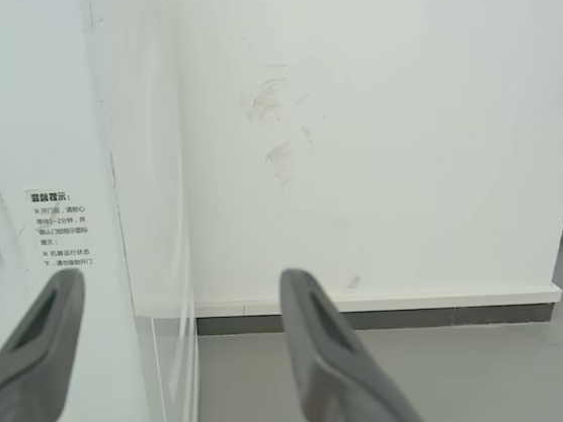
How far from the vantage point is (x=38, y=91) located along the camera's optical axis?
0.795 ft

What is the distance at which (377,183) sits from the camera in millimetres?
944

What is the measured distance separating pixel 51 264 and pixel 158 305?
0.474 ft

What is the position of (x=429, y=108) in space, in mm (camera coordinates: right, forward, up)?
(238, 912, 167)

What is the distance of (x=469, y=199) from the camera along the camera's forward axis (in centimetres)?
97.5

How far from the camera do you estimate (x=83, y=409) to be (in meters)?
0.318

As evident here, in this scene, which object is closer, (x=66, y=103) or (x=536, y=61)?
(x=66, y=103)

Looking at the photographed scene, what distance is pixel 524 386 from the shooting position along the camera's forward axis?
904mm

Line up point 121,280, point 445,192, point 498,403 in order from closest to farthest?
point 121,280
point 498,403
point 445,192

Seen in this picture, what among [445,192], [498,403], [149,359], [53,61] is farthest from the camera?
[445,192]

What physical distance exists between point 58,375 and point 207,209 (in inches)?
33.63

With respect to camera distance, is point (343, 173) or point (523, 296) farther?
point (523, 296)

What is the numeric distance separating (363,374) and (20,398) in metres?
0.055

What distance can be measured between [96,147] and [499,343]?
953 mm

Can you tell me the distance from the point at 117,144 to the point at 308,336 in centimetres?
21.9

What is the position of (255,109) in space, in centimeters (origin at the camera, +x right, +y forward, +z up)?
(-4.7, 87.7, 17.2)

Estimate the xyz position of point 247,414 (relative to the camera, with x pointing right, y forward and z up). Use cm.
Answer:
(-5.4, 81.0, -33.7)

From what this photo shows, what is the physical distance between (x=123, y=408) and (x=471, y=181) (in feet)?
2.608

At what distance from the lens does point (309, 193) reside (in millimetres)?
937

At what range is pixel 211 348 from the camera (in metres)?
0.974

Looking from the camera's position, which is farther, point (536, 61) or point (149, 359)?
point (536, 61)

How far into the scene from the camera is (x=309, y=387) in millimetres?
90

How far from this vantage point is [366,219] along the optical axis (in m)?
0.964
